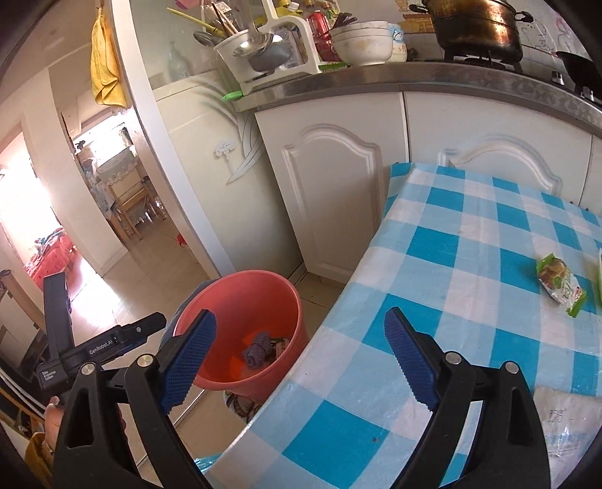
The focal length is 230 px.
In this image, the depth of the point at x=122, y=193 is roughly 1.76 meters.
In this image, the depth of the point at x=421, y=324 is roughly 0.17 meters.
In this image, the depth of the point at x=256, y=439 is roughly 0.13 meters.
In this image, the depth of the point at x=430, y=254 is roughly 0.23 meters.
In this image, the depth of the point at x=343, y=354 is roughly 0.17 meters.
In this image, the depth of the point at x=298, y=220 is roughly 0.76 meters.
